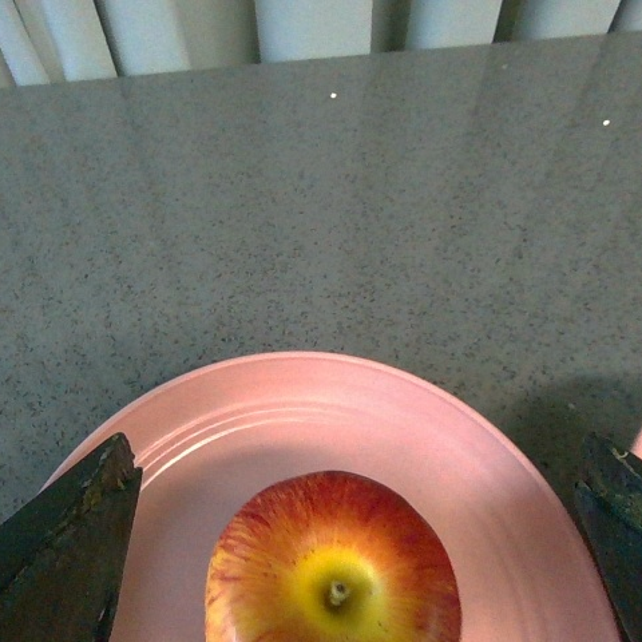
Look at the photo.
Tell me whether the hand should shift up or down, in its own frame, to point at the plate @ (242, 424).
down
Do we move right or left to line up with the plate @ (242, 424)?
left
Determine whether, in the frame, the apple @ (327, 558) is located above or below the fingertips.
below
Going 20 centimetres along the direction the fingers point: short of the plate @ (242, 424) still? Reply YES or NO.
NO
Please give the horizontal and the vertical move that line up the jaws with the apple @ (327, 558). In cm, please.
0.1 left, 4.9 down
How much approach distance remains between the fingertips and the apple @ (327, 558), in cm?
1.1
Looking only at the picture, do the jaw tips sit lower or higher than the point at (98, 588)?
higher
